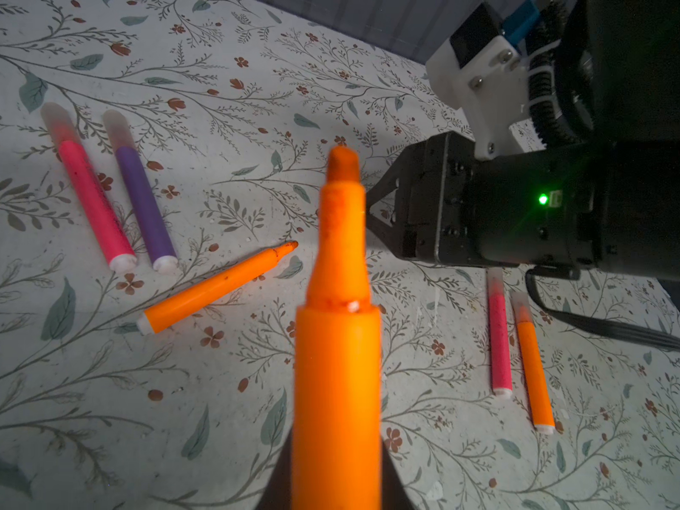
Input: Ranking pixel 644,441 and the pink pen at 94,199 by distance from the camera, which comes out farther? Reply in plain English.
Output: From the camera's viewpoint, the farther of pixel 644,441 and the pink pen at 94,199 is pixel 644,441.
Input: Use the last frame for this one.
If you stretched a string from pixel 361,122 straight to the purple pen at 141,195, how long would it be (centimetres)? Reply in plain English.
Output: From pixel 361,122 to the purple pen at 141,195 it is 27.2 centimetres.
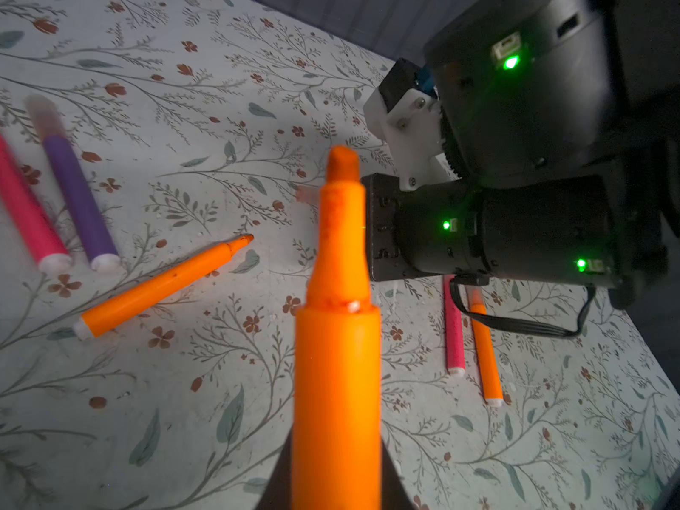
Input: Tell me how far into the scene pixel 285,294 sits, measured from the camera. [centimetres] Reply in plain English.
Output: From where the picture was taken, pixel 285,294 is about 23.6 centimetres away.
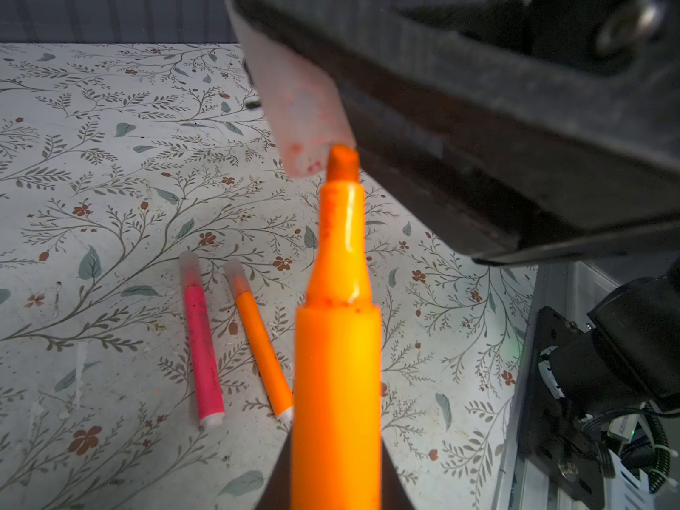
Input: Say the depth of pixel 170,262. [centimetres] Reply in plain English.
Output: The range from the camera to pixel 170,262 is 24.7 centimetres.
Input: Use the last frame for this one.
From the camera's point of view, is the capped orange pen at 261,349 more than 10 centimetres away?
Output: Yes.
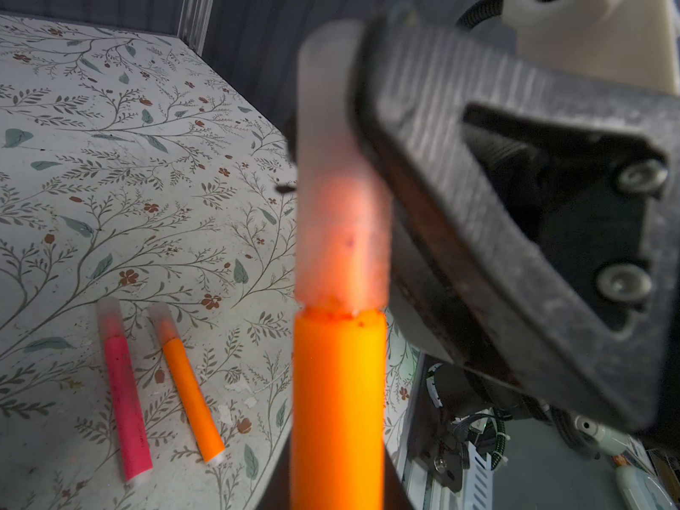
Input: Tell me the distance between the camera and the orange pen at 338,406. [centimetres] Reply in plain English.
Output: In camera coordinates, the orange pen at 338,406 has a depth of 4.7 centimetres.
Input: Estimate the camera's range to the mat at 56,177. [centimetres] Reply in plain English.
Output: The mat at 56,177 sits 27.8 centimetres from the camera.
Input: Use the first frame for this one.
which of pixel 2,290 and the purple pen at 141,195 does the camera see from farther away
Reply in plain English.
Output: Of pixel 2,290 and the purple pen at 141,195, the one sitting further away is the purple pen at 141,195.
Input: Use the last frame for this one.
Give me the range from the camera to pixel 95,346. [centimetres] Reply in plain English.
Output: The z-distance from the camera to pixel 95,346 is 22.0 centimetres.
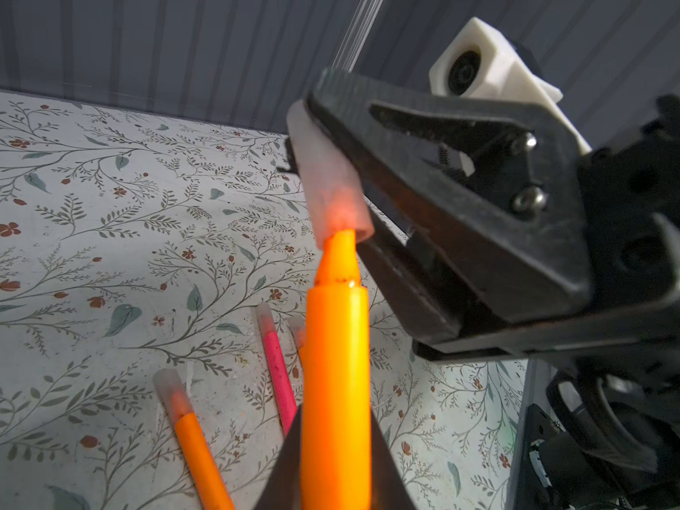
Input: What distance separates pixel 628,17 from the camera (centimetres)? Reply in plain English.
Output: Pixel 628,17 has a depth from the camera of 45.4 centimetres.
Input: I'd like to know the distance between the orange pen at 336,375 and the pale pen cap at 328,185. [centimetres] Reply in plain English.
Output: The orange pen at 336,375 and the pale pen cap at 328,185 are 4.3 centimetres apart.
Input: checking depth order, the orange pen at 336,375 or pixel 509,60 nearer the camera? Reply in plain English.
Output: Weighing the orange pen at 336,375 against pixel 509,60 for camera distance, the nearer is the orange pen at 336,375.
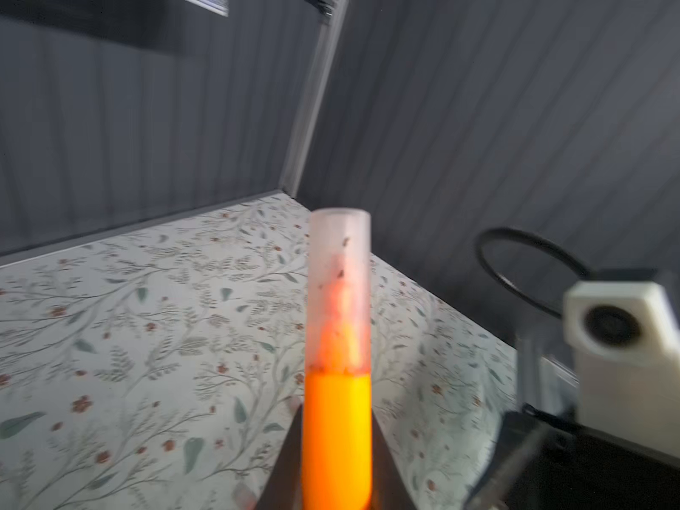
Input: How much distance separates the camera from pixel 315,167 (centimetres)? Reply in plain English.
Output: The depth at pixel 315,167 is 84.2 centimetres.
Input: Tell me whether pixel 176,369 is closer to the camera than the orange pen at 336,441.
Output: No.
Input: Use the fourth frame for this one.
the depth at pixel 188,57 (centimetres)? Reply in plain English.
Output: The depth of pixel 188,57 is 56.0 centimetres.
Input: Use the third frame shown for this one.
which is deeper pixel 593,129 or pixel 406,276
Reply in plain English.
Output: Of pixel 593,129 and pixel 406,276, the more remote from the camera is pixel 406,276.
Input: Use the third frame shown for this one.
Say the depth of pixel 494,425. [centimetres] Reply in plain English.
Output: Seen from the camera, pixel 494,425 lies at a depth of 25.8 centimetres.
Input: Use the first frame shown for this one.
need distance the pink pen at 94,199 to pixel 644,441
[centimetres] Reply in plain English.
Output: The distance separating the pink pen at 94,199 and pixel 644,441 is roughly 56.2 centimetres.
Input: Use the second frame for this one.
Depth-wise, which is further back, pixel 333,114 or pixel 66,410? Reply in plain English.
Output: Of pixel 333,114 and pixel 66,410, the more remote from the camera is pixel 333,114.
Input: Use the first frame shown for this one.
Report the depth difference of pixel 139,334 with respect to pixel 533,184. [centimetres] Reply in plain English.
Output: Relative to the camera, pixel 139,334 is deeper than pixel 533,184 by 3.3 centimetres.
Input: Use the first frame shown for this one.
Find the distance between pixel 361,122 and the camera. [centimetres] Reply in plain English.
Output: Pixel 361,122 has a depth from the camera of 37.5 centimetres.
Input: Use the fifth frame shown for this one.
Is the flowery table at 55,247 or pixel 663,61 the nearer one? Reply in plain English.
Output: Between the flowery table at 55,247 and pixel 663,61, the one that comes first in depth is the flowery table at 55,247.
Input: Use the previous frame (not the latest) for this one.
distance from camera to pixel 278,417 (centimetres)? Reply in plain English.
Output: Relative to the camera, pixel 278,417 sits at a depth of 24.9 centimetres.
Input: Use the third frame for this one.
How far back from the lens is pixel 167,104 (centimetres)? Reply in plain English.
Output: Relative to the camera, pixel 167,104 sits at a depth of 38.5 centimetres.
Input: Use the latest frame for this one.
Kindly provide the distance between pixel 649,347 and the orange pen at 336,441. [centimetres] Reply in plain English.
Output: distance from pixel 649,347 to the orange pen at 336,441 is roughly 15.4 centimetres
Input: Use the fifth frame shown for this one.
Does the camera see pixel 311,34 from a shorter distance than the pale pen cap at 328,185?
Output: No.
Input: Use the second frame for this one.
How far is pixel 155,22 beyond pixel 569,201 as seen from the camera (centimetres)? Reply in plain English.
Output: Taking pixel 569,201 as the reference, pixel 155,22 is farther away by 18.0 centimetres.
